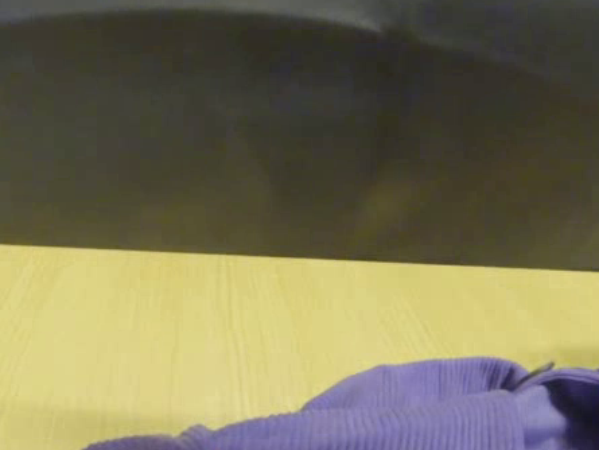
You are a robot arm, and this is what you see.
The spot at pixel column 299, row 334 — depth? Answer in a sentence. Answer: The camera sees the spot at pixel column 299, row 334 at a depth of 0.255 meters.
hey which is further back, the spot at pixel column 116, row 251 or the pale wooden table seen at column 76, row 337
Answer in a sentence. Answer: Between the spot at pixel column 116, row 251 and the pale wooden table seen at column 76, row 337, the object deeper in the scene is the spot at pixel column 116, row 251.
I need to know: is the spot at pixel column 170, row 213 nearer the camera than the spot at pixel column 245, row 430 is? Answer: no
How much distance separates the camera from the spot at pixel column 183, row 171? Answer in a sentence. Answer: The distance between the lens and the spot at pixel column 183, row 171 is 0.287 meters.
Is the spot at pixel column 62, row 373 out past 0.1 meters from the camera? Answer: yes
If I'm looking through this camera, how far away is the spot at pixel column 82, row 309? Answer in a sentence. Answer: The distance from the camera to the spot at pixel column 82, row 309 is 0.231 meters.
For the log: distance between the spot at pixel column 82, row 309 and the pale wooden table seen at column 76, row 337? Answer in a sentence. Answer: The vector from the spot at pixel column 82, row 309 to the pale wooden table seen at column 76, row 337 has a length of 0.026 meters.
